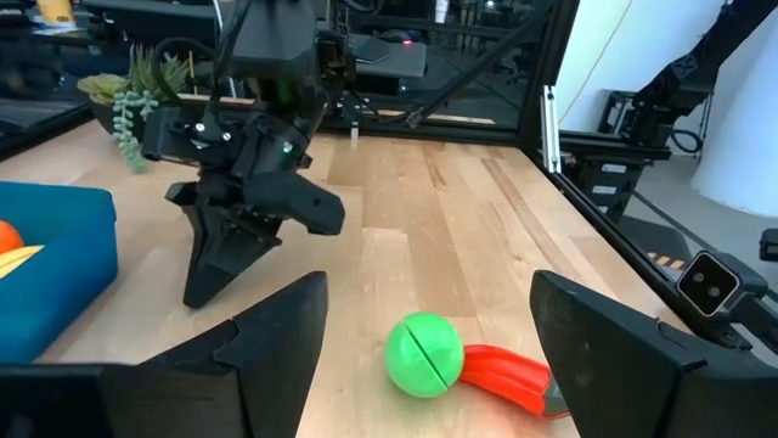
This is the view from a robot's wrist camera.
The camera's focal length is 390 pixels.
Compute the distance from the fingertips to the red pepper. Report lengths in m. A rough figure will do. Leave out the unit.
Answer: 0.16
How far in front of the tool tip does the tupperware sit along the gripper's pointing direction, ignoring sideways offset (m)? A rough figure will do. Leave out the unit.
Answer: 0.12
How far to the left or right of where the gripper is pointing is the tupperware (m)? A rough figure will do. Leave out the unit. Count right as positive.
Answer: -0.22
